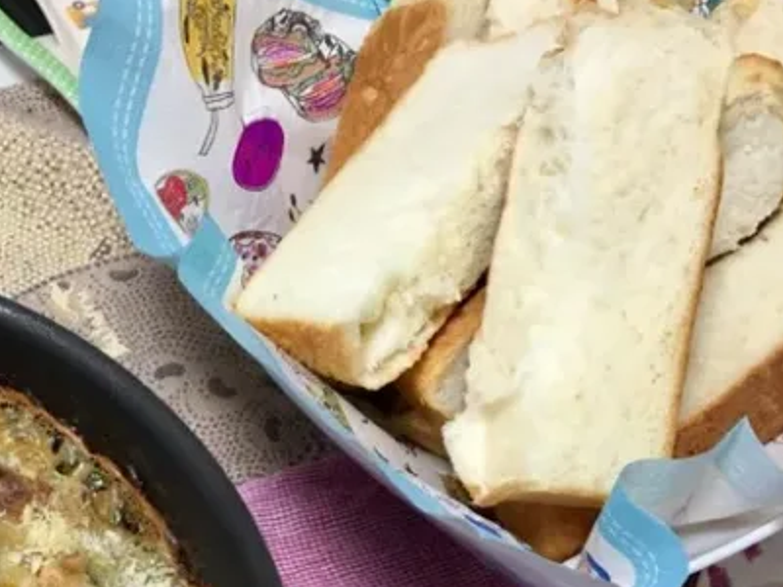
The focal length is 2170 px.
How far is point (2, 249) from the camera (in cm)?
68.5
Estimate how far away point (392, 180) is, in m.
0.586
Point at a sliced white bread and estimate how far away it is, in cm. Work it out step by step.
Location: (596, 263)
Edges: (537, 501), (662, 8)
Span in the image = √((662 − 537)² + (501 − 8)²) = 509 px
Real span ≈ 13.4 cm
Depth = focal length × real span ÷ span in the image = 2170 × 13.4 ÷ 509 = 57.1 cm
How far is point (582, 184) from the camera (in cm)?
56.8
